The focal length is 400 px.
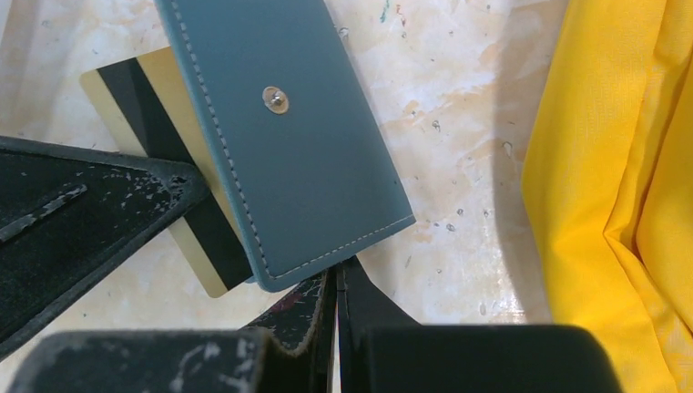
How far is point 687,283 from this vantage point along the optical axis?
4.57 inches

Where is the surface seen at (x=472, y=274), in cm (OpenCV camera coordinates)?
(5.2, 3.2, 16.0)

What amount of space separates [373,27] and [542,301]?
0.133 meters

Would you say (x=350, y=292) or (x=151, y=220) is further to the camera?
(x=151, y=220)

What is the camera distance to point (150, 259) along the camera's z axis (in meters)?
0.182

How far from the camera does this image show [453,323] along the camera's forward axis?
6.53 inches

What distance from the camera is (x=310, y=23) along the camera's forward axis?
5.43 inches

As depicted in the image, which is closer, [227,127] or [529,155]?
[227,127]

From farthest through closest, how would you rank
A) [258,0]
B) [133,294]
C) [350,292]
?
[133,294] > [258,0] > [350,292]

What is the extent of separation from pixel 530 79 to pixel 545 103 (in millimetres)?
33

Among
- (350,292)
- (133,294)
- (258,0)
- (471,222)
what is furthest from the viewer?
(133,294)

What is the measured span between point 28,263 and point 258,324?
7.1cm

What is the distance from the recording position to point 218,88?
0.104 meters

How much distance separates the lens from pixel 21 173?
0.105 meters

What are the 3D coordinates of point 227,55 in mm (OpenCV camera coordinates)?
(-33, -39, 108)

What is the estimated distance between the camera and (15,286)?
102 millimetres

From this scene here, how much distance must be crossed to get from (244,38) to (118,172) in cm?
5.6

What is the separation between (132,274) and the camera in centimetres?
18.3

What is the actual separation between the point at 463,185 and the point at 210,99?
0.343ft

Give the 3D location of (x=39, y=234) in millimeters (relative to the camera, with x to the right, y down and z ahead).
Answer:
(-83, 10, 106)

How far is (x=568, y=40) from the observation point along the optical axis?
0.392 ft

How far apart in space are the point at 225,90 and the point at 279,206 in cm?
3.4

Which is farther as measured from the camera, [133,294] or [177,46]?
[133,294]
